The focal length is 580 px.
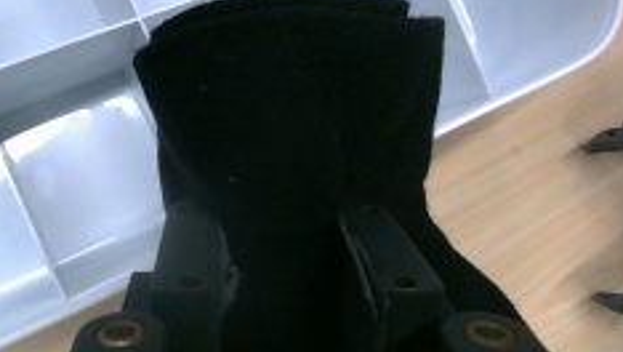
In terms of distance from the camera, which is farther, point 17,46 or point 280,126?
point 17,46

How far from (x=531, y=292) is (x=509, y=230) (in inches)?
1.35

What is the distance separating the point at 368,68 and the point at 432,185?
8.57 inches

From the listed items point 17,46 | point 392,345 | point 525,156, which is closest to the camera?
point 392,345

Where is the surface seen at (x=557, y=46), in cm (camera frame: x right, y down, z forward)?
(10.4, -5.5, 27.0)

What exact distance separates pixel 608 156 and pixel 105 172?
11.01 inches

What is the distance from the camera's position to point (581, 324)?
33.5 cm

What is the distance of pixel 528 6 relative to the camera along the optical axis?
0.29m

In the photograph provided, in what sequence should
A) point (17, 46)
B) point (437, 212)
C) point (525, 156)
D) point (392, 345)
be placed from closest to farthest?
point (392, 345)
point (17, 46)
point (437, 212)
point (525, 156)

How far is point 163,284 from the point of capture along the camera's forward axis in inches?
2.93

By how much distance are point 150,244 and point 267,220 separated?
0.14m

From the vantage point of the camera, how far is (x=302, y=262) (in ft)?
0.32

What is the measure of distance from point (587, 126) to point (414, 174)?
275mm

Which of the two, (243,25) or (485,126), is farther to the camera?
(485,126)

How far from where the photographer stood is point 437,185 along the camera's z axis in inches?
12.04

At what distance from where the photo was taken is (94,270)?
21.7 cm

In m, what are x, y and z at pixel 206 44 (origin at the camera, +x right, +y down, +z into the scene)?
(-0.016, -0.020, 0.089)

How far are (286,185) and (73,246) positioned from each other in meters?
0.16

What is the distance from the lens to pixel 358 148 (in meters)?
0.10

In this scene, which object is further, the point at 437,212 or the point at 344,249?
the point at 437,212

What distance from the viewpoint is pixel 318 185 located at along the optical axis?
96mm

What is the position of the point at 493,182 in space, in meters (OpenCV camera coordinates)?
(0.093, 0.004, 0.321)

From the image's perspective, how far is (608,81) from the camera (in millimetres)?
363
